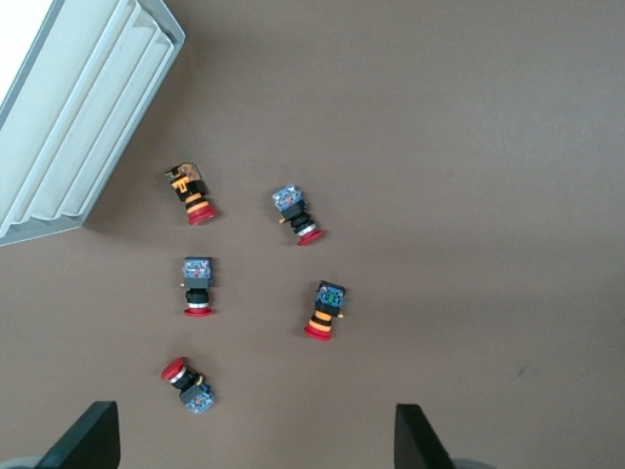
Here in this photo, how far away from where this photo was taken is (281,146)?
24.44 inches

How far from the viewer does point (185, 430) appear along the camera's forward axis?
65.8 cm

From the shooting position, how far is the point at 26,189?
409mm

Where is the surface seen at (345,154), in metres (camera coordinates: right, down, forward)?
(0.043, -0.105, 0.628)

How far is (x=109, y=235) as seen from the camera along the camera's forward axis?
61.9 cm

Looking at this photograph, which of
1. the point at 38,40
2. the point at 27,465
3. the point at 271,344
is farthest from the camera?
the point at 271,344

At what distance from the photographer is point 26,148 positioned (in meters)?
0.381

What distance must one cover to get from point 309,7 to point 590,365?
62.9 cm

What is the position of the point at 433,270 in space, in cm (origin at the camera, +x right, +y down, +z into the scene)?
(16.5, 5.1, 65.5)

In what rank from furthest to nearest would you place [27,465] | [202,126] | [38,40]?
[202,126] → [38,40] → [27,465]

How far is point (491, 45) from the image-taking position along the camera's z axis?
0.625 metres

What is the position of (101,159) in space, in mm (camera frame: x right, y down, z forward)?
(-260, -92, 566)

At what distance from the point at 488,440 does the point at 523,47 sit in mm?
547

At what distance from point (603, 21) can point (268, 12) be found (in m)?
0.430

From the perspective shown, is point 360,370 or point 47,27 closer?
point 47,27

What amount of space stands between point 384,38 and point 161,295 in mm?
449

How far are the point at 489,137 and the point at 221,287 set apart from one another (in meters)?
0.412

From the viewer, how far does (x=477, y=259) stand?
0.657 m

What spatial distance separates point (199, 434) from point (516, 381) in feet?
1.526

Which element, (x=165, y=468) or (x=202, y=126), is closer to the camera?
(x=202, y=126)

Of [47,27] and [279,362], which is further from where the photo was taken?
[279,362]

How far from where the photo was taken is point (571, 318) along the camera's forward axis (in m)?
0.677

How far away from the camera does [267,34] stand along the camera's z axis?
1.980ft
